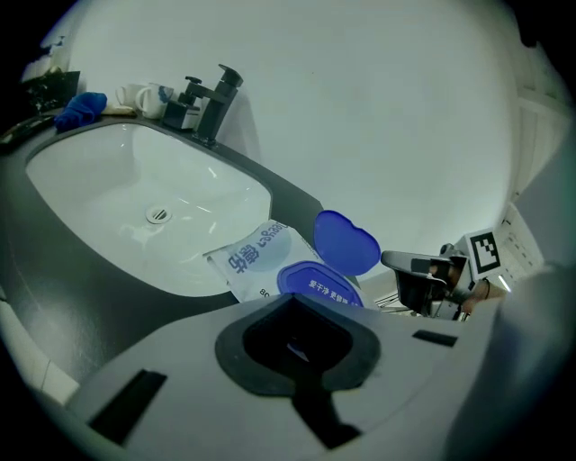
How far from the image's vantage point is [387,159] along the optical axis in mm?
381

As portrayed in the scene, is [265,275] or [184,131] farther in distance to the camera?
[184,131]

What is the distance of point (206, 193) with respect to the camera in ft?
0.949

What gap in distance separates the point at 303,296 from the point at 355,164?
44.7 centimetres

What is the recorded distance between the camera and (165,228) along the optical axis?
0.760 ft

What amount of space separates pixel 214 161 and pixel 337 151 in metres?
0.345

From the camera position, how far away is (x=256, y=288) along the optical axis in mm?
99

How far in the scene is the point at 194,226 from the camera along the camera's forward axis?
26.4cm

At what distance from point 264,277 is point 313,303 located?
0.045 m

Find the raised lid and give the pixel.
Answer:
[346, 240]

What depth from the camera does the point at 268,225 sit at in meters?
0.158

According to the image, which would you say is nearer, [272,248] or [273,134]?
[272,248]

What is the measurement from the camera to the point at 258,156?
0.367 meters

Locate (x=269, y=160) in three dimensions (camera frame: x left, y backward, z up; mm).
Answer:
(57, -377, 204)

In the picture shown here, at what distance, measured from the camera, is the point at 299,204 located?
33.2 cm

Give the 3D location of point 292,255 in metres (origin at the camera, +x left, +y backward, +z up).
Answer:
(-0.003, -0.139, -0.027)

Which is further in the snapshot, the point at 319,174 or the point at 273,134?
the point at 319,174

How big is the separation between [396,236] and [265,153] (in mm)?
753

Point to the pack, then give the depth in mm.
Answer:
(256, 256), 118 mm
